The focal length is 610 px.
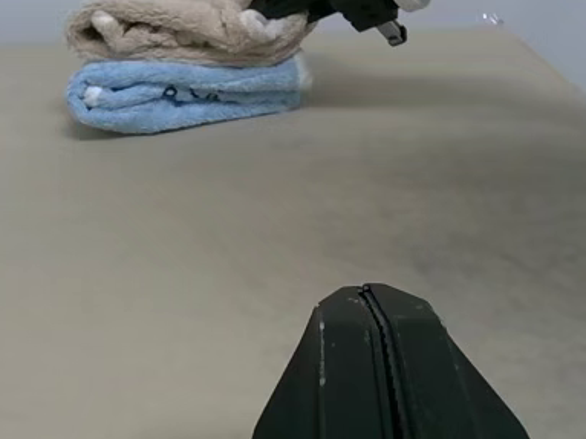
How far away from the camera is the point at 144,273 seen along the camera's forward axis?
0.234 metres

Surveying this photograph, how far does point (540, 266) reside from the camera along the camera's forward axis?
227mm

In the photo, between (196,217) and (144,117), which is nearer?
(196,217)

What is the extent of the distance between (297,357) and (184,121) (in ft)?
1.004

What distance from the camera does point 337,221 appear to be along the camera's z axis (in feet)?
0.853

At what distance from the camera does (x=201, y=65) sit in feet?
1.252

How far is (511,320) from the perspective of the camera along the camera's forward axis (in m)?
0.201

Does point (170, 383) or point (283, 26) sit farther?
point (283, 26)

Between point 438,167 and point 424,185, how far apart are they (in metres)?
0.022

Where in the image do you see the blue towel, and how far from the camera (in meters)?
(184,94), 0.374 meters

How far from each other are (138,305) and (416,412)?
16.8 cm

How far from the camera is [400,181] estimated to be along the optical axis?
0.290m

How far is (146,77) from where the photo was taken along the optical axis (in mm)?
374

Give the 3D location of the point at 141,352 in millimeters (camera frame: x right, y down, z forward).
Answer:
(-49, 43, 194)

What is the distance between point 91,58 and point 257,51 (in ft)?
0.352

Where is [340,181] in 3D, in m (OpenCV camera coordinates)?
(0.023, -0.018, 0.294)

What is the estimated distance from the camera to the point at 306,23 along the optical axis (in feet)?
1.299

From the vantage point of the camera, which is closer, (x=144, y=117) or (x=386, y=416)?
(x=386, y=416)
